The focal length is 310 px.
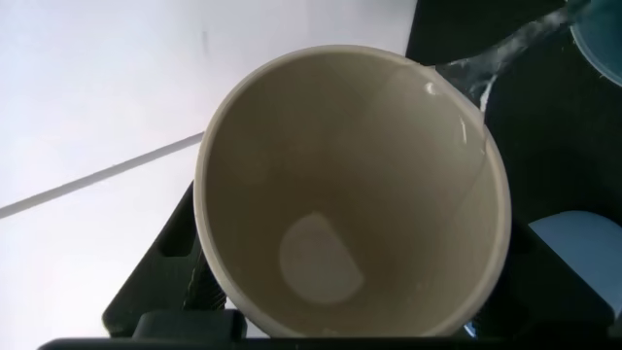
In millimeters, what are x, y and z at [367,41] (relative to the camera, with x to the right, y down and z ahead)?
(56, -117, 276)

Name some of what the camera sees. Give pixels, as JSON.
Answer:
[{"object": "cream-white tumbler", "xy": [351, 194]}]

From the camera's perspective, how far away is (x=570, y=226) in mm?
208

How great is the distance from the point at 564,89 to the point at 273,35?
0.204m

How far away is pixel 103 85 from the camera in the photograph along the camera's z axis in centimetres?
23.2

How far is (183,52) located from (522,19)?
234 millimetres

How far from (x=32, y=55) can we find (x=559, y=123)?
362 millimetres

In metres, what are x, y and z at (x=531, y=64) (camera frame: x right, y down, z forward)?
(0.151, -0.073, 0.207)

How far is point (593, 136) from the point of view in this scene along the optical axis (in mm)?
195

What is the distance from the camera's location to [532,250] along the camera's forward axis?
0.079 metres

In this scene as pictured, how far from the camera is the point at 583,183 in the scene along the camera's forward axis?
210 mm

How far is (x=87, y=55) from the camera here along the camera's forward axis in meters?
0.221

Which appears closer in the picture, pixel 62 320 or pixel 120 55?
pixel 120 55

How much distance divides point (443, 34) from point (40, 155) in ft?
1.099

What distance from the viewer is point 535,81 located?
0.210 metres

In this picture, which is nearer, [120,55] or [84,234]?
[120,55]

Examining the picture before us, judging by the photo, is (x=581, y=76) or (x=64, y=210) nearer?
(x=581, y=76)

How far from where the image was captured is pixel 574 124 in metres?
0.200
